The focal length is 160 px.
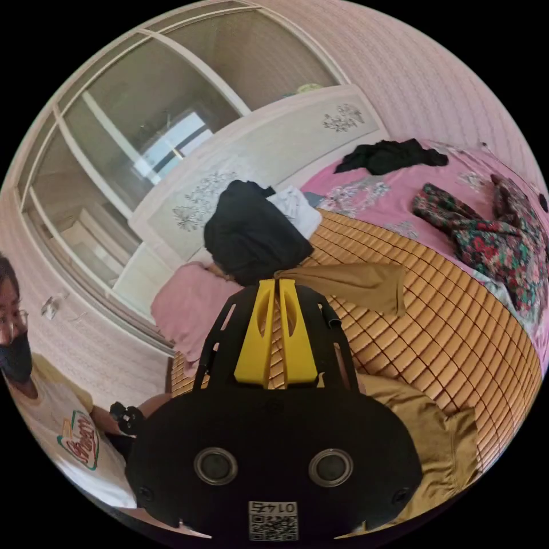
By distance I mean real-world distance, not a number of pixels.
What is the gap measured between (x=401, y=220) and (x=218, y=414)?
59.6 cm

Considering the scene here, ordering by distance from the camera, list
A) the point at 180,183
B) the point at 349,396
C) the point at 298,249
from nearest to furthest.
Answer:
1. the point at 349,396
2. the point at 298,249
3. the point at 180,183

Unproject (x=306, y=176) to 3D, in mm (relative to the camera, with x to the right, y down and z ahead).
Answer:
(214, -700, 950)

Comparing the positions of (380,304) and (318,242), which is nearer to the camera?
(380,304)

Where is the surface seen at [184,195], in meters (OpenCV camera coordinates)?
(-0.555, -0.513, 0.808)

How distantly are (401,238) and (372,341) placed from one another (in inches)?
11.80

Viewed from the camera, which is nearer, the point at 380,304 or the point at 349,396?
the point at 349,396

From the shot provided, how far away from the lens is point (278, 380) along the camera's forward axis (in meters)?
0.325

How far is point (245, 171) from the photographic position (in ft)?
2.777

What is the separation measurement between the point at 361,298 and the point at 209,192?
972 millimetres

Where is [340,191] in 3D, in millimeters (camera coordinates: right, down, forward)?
(334, -449, 713)

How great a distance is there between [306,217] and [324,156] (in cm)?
77.2

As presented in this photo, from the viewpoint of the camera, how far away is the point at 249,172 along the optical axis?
85.3 centimetres

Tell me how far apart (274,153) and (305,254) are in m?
0.789

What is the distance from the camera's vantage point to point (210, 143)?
2.312ft

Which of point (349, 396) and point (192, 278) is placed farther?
point (192, 278)

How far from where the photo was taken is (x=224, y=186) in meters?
0.851

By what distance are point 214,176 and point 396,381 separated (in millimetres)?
1150

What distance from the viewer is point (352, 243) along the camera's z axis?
456 mm

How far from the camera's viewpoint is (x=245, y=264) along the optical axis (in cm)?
57.1

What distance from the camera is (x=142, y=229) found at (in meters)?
0.816

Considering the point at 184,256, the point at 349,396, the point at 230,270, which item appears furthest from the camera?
the point at 184,256

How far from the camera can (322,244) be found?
53.3cm
